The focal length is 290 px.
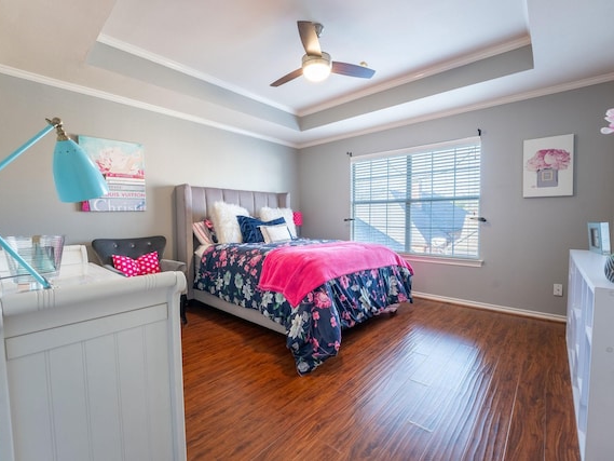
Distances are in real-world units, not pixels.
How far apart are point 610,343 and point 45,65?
395 centimetres

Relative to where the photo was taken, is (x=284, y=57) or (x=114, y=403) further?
(x=284, y=57)

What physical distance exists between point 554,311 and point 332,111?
3.27m

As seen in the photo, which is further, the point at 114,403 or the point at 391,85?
the point at 391,85

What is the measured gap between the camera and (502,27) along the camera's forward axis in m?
2.32

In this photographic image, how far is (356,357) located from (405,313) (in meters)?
1.20

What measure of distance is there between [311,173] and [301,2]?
2.91 m

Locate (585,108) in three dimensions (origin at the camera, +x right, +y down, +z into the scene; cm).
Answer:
(255, -112, 271)

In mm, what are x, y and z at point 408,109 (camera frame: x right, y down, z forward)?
(1162, -1386, 3361)

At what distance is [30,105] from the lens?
2.47 m

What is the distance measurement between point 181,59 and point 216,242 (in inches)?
75.1

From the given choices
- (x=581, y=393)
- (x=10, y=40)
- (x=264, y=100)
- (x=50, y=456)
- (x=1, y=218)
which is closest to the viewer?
(x=50, y=456)

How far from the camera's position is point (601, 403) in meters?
1.20

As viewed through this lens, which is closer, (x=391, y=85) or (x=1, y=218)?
(x=1, y=218)

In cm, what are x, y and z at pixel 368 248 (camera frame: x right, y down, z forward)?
(61, 18, 289)

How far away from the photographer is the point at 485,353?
2257 mm

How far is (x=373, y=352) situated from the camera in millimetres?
2281

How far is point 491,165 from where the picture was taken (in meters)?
3.20

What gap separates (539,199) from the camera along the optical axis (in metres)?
2.95

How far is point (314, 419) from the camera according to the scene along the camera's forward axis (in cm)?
154

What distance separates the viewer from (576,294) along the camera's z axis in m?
2.01

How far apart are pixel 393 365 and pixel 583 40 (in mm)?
2649

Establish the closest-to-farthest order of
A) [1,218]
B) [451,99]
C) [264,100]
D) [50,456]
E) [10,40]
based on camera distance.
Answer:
1. [50,456]
2. [10,40]
3. [1,218]
4. [451,99]
5. [264,100]
